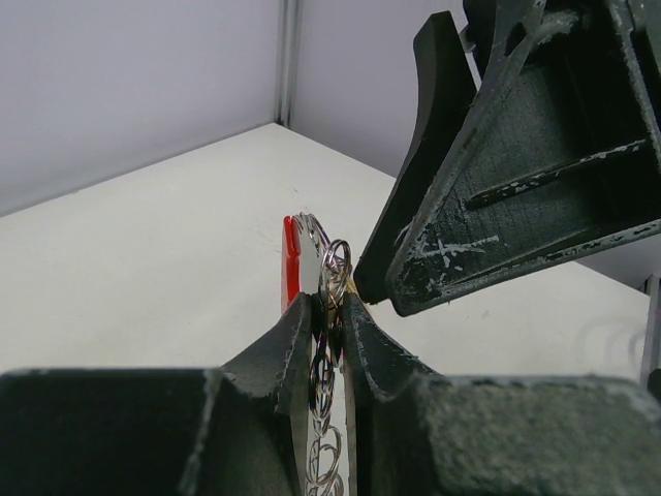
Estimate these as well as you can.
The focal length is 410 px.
point x=241, y=404 depth estimate	4.3 centimeters
camera distance difference point x=108, y=150 vs point x=553, y=338	13.3 centimeters
camera-to-point x=75, y=266 distance	45.5 centimeters
measured distance point x=553, y=338 to point x=577, y=126	41.5 centimeters
point x=577, y=126 range from camera	12.2 centimeters
